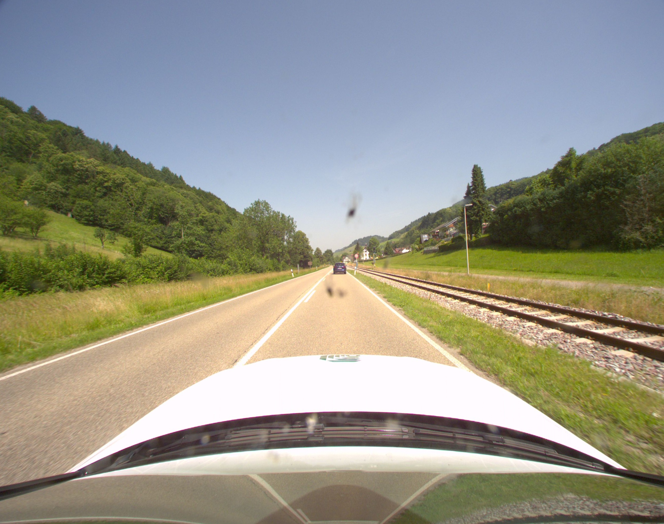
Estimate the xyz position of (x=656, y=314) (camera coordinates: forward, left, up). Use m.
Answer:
(6.85, -8.83, -1.46)

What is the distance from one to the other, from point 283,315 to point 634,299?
10.3 m

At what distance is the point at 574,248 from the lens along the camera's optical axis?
3189cm

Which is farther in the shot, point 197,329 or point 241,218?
point 241,218

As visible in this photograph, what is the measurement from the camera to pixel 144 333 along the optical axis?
589 cm

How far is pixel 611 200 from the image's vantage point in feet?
90.9

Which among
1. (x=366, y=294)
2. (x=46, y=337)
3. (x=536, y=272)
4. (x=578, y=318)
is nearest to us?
(x=46, y=337)

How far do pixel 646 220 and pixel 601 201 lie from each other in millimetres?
4801

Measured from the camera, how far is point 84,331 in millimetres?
6115

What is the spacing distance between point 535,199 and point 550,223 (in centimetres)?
591

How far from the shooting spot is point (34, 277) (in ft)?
63.3

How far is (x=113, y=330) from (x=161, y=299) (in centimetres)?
308

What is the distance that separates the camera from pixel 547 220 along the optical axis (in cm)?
3639

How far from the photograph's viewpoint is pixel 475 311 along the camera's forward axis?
8.32 m

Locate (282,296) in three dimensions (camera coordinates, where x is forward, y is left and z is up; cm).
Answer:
(1202, 260, -174)

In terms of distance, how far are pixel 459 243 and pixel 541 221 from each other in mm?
24391

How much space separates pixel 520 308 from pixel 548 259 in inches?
1112

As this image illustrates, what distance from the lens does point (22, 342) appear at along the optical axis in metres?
4.94

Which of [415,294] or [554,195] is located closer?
[415,294]

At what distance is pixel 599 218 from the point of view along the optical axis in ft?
94.9

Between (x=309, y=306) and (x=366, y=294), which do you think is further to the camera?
(x=366, y=294)

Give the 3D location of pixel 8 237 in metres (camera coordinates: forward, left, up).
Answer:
(50.15, 66.25, 4.64)

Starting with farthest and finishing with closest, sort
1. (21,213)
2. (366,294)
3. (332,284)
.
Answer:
(21,213) > (332,284) > (366,294)
